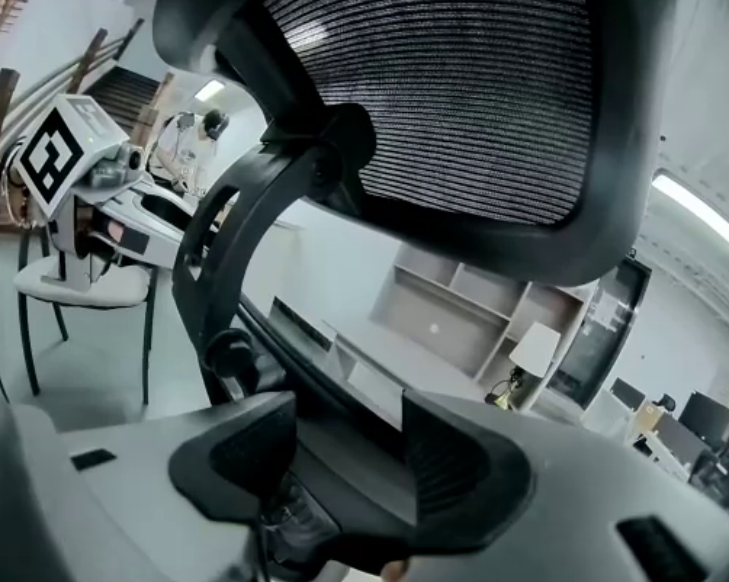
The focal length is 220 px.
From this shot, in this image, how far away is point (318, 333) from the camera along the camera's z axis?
5.079 ft

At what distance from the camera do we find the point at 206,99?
2.695 m

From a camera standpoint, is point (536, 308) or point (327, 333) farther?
point (327, 333)

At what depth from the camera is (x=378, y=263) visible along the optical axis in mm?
1320

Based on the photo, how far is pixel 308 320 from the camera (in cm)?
159.3

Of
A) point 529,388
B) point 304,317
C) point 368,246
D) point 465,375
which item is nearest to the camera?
point 529,388

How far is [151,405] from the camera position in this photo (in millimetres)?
557

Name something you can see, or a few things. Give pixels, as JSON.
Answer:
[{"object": "backrest", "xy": [455, 79]}]

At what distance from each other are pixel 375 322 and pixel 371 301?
0.501 feet

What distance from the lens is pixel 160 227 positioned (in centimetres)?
12.5

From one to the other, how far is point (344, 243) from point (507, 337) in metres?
1.081

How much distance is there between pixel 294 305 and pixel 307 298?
15.9 cm

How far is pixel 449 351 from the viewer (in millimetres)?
1104

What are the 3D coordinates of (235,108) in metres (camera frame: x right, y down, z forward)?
(-2.053, -3.041, 2.627)

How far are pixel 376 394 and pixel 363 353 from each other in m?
0.490

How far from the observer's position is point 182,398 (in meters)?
0.682

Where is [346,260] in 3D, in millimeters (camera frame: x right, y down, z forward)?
(-118, -201, 1433)

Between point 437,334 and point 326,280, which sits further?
point 326,280
